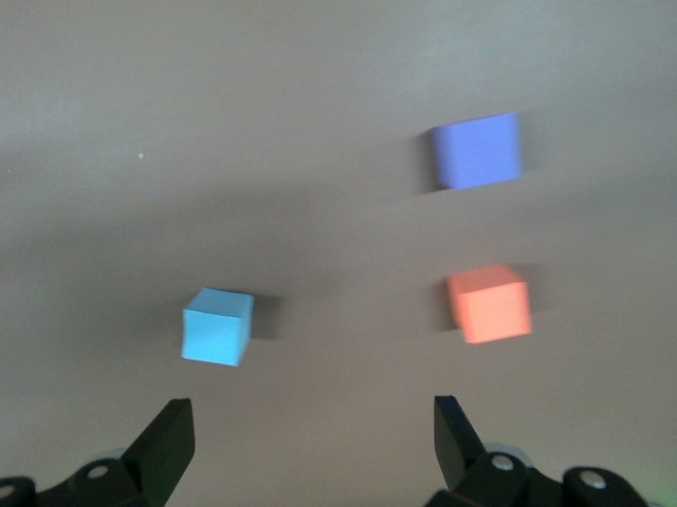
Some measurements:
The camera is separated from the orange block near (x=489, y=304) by 0.42 m.
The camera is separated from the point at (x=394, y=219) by 0.46 m.
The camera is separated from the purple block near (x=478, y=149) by 0.37 m.
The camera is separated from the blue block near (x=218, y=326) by 0.43 m.
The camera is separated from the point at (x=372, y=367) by 0.52 m.
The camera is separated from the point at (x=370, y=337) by 0.50 m.
